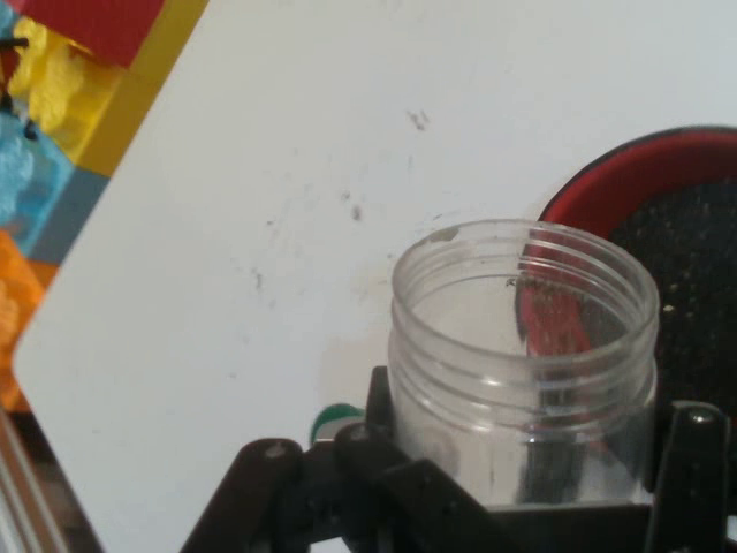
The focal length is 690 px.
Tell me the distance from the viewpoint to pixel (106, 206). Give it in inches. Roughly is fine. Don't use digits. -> Twenty-seven inches.
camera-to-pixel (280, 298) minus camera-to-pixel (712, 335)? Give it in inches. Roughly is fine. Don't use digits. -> Eight inches.
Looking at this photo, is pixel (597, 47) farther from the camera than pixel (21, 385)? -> No.
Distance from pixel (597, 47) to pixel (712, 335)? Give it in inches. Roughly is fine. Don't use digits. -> Eight inches.
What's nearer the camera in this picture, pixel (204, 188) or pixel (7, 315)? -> Pixel (204, 188).
